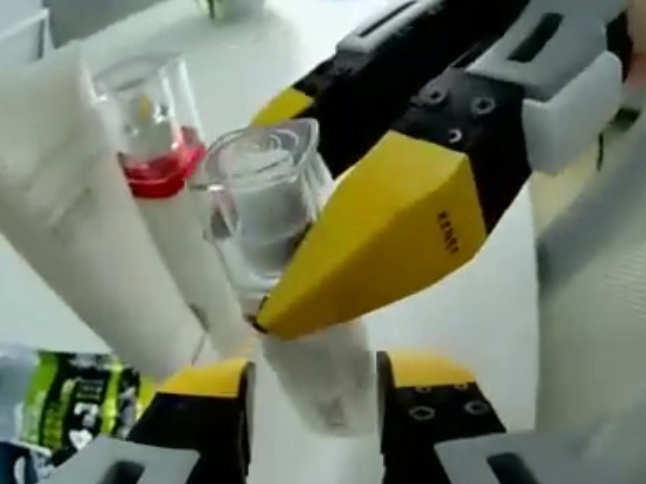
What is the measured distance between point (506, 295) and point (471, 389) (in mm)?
175

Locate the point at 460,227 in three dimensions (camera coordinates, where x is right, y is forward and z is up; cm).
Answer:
(2.6, 6.9, 0.2)

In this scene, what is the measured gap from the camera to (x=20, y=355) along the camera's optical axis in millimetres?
206

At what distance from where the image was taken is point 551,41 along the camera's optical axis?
6.6 cm

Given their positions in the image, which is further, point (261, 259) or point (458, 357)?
point (458, 357)

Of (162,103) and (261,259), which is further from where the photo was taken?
(162,103)

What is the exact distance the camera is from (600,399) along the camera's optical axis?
16.9 centimetres

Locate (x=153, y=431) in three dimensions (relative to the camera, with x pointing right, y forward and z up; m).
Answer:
(-0.036, 0.069, -0.043)

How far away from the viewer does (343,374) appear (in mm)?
108

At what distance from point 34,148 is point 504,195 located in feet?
0.404

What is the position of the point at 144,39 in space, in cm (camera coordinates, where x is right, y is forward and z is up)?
(-44.3, 75.3, 48.2)

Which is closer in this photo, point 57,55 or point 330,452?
point 57,55

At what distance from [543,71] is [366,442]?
0.186m

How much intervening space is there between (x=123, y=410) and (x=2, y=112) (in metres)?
0.185

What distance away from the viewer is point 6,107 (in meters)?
0.071

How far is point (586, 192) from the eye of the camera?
8.70 inches

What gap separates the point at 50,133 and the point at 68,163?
12 mm

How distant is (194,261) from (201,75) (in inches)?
18.64

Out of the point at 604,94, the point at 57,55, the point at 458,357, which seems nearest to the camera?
the point at 604,94

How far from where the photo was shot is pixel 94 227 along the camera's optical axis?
0.110 metres

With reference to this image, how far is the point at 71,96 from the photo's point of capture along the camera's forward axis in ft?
0.308

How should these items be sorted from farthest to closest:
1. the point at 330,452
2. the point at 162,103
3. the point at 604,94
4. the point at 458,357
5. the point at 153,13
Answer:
the point at 153,13
the point at 458,357
the point at 330,452
the point at 162,103
the point at 604,94

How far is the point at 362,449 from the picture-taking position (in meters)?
0.179
